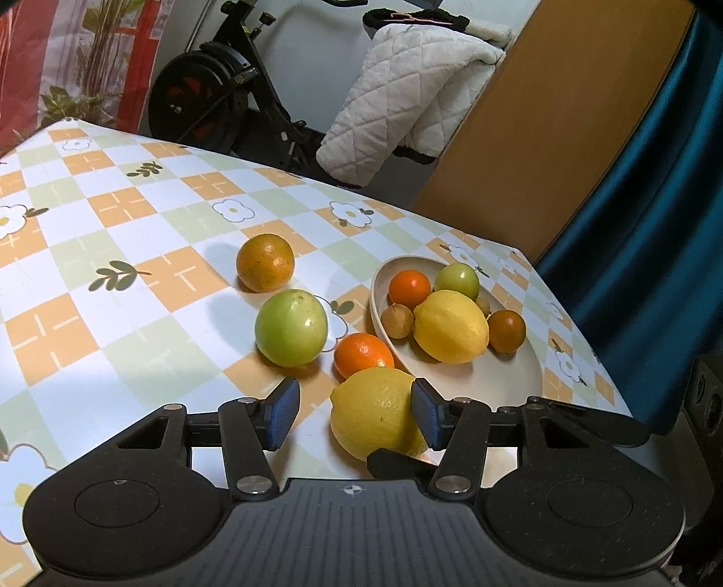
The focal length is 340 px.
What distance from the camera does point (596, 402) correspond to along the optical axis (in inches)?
14.46

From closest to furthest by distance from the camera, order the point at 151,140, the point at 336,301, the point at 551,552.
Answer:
the point at 551,552 < the point at 336,301 < the point at 151,140

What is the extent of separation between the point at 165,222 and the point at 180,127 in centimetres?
105.9

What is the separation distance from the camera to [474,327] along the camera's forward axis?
254 mm

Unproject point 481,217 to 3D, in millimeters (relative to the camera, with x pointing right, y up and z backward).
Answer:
(276, 193, -685)

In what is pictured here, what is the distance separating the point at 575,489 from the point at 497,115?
27.29 inches

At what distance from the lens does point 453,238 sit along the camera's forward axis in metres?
0.522

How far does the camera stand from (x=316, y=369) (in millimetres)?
229

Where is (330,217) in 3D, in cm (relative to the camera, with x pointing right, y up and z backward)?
(-2.8, 10.5, -39.1)

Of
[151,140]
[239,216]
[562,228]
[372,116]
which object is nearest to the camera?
[239,216]

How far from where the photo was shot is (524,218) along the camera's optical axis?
2.156 ft

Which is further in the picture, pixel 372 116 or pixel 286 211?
pixel 372 116

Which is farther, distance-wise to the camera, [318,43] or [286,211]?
[318,43]

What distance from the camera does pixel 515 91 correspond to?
0.508 metres

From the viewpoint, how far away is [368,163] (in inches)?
31.13

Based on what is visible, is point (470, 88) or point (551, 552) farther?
point (470, 88)

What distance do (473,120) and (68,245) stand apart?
67.9 cm

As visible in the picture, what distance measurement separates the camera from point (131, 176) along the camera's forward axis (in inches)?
11.07

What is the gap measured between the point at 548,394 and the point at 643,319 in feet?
1.338

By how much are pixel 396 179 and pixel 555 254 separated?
60.8 centimetres

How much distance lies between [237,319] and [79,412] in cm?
12.7

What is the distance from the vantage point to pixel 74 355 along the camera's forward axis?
14.7cm

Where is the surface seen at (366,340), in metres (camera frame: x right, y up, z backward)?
(0.008, -0.022, -0.222)
